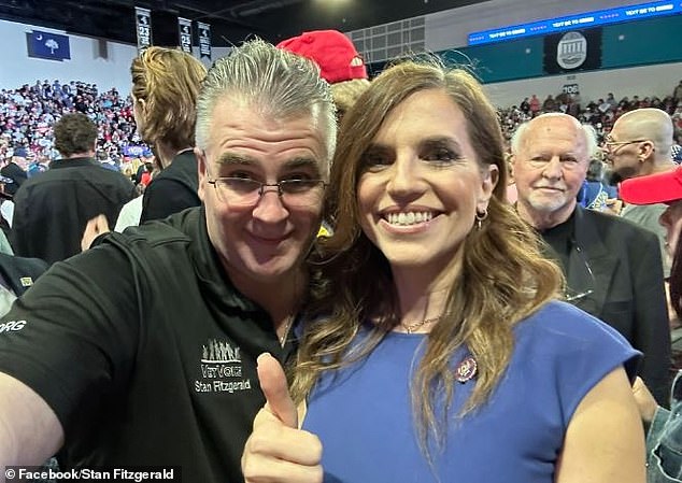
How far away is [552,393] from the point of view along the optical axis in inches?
38.7

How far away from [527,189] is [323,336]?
1599mm

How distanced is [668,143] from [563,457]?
303 centimetres

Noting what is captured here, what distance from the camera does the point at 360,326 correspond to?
1.27 m

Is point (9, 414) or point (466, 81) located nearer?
point (9, 414)

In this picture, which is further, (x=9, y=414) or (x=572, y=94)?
(x=572, y=94)

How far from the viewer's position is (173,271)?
1173 millimetres

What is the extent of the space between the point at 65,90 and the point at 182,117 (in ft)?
37.9

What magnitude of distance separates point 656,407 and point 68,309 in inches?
54.2

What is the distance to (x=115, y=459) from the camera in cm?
106

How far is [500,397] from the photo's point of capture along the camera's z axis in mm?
1005

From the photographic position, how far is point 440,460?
988 mm

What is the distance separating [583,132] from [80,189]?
8.49 feet

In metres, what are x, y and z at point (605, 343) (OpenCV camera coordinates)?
(0.42, 0.16, 1.00)

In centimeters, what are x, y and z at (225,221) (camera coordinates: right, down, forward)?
(-22, -4, 121)

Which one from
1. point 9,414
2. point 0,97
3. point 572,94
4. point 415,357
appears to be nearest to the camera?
point 9,414

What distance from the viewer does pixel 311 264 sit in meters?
1.38

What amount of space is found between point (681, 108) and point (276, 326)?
1226 centimetres

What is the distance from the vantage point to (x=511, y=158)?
9.61ft

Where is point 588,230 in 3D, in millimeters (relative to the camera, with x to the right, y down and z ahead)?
(979, -42, 2475)

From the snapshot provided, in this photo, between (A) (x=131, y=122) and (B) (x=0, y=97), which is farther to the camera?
(A) (x=131, y=122)

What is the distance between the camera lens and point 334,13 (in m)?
14.5

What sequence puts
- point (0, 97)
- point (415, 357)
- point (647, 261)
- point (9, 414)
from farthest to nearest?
point (0, 97) > point (647, 261) > point (415, 357) > point (9, 414)
